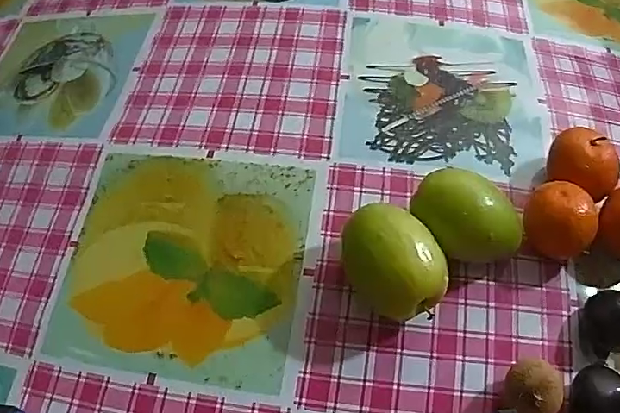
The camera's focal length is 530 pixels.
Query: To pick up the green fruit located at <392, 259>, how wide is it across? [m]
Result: About 0.049 m
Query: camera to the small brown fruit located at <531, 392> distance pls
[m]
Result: About 0.180 m
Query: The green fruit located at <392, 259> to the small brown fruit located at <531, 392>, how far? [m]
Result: About 0.077 m
